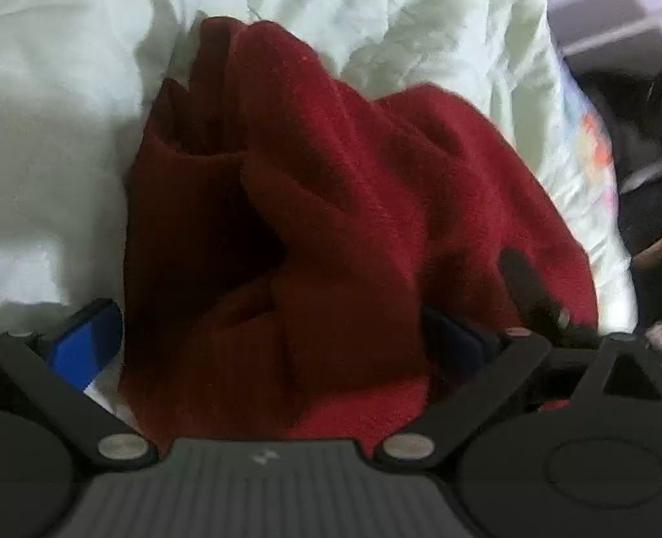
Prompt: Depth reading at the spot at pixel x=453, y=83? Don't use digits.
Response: twenty-four centimetres

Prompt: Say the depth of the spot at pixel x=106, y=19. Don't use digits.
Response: thirteen centimetres

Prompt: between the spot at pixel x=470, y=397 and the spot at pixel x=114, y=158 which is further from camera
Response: the spot at pixel x=114, y=158

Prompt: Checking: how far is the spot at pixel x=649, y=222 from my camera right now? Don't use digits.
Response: one hundred fourteen centimetres

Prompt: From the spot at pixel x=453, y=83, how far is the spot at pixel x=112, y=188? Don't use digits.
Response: eighteen centimetres

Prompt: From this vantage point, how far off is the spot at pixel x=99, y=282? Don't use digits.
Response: thirteen centimetres

